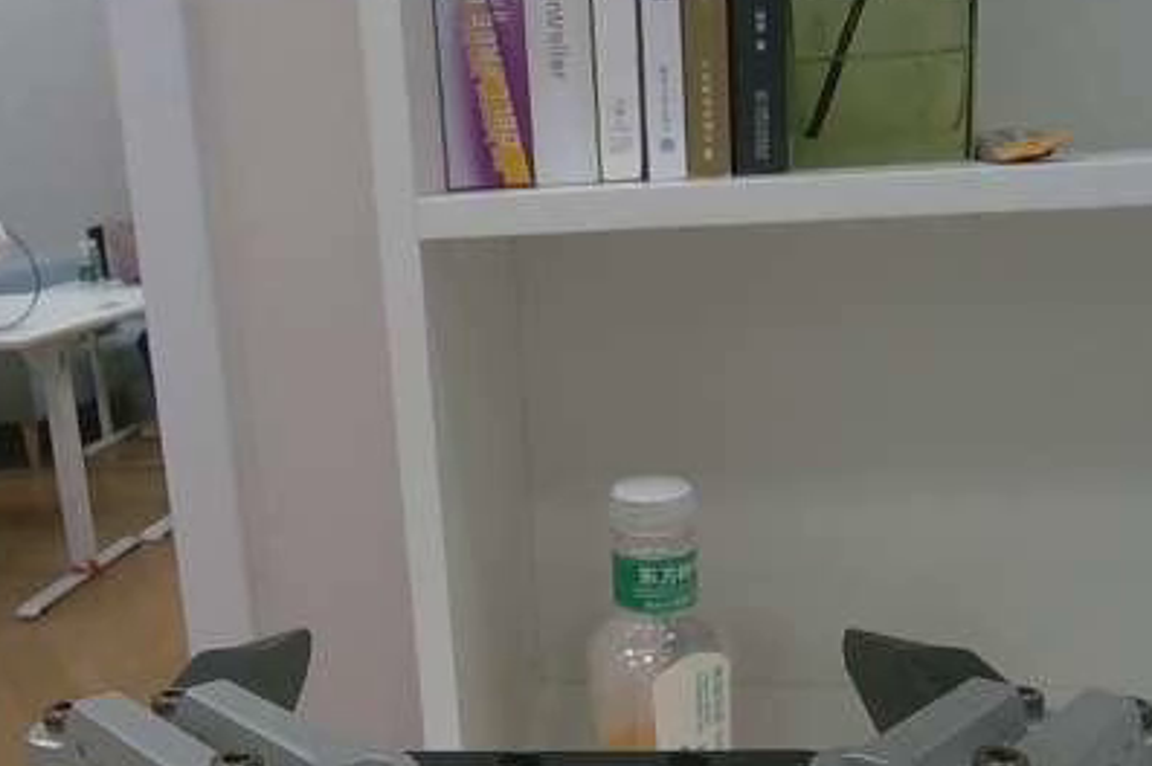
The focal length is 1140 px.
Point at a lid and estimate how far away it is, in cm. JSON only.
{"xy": [648, 503], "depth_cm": 53.1}
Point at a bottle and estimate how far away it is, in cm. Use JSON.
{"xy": [654, 657], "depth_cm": 53.6}
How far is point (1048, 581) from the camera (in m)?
0.728
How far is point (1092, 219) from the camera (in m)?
0.675
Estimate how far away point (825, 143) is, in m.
0.578
